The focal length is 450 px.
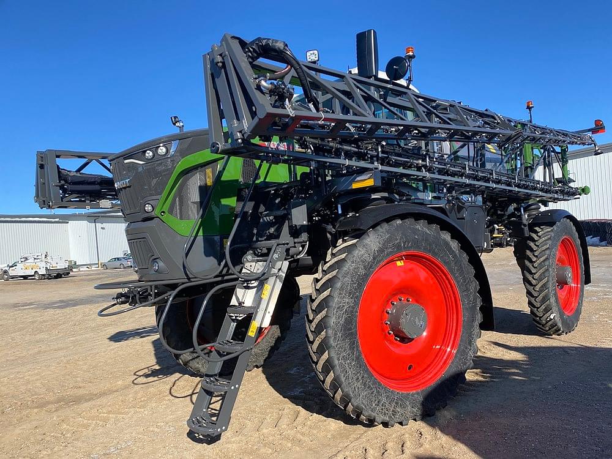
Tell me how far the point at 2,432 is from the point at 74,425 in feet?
1.94

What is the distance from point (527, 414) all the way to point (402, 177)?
215cm

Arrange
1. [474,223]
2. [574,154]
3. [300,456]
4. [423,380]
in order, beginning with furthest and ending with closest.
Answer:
[574,154], [474,223], [423,380], [300,456]

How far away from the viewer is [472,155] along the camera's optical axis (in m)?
5.44

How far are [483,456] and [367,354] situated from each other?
38.5 inches

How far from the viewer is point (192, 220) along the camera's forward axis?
154 inches

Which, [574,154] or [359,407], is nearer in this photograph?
[359,407]

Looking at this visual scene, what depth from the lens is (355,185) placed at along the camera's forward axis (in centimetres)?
365

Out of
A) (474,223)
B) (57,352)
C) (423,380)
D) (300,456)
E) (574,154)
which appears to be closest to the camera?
(300,456)

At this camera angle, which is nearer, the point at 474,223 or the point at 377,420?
the point at 377,420

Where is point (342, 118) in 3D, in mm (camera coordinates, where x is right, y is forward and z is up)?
(248, 3102, 758)

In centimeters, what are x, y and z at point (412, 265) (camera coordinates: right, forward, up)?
(88, 376, -30)

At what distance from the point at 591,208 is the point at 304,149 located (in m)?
28.2

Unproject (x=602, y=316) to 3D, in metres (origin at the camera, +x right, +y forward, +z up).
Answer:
(4.38, 6.71, -1.29)

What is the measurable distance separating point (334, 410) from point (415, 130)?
2485 mm

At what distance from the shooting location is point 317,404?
12.6ft

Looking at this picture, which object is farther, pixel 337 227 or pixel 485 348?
pixel 485 348

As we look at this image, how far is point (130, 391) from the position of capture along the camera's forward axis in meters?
4.71

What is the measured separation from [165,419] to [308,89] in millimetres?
2916

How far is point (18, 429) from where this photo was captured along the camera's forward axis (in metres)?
3.89

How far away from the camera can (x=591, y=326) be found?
6.18 meters

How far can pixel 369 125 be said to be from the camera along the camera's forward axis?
3.62 m

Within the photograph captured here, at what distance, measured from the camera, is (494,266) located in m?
15.8
